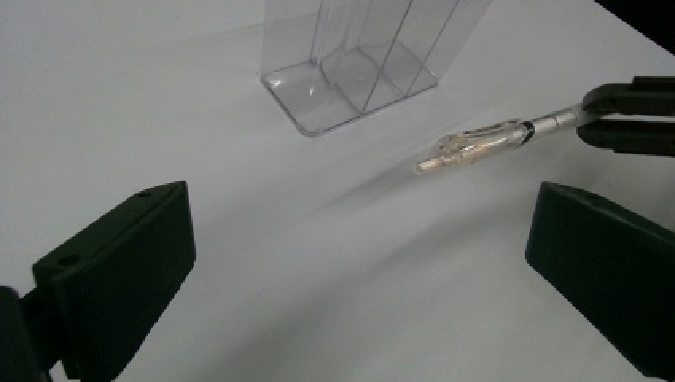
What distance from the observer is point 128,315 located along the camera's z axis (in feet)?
0.214

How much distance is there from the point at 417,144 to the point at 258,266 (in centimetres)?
13.0

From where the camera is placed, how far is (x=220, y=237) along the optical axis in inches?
6.44

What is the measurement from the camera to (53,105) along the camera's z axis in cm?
18.0

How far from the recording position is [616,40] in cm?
40.2

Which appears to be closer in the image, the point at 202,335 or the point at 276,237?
the point at 202,335

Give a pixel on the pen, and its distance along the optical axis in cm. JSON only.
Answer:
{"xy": [479, 144], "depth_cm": 15.0}

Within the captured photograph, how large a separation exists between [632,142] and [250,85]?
0.211 metres

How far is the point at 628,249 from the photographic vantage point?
0.220 feet

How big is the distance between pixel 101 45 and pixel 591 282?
0.867 feet

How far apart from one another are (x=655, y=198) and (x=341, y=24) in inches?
10.79

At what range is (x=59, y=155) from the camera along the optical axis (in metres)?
0.167

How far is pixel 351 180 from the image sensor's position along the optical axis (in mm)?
199

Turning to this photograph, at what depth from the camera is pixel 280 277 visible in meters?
0.161

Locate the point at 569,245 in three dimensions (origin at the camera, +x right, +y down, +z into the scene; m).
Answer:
(0.054, 0.013, 0.079)

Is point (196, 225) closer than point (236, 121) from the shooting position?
Yes

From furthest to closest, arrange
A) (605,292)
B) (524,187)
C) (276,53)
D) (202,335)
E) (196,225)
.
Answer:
1. (524,187)
2. (276,53)
3. (196,225)
4. (202,335)
5. (605,292)

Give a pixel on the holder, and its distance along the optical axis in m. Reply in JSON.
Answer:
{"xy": [358, 66], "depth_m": 0.181}

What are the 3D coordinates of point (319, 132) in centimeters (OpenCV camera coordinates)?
(-1.0, -3.5, 21.1)
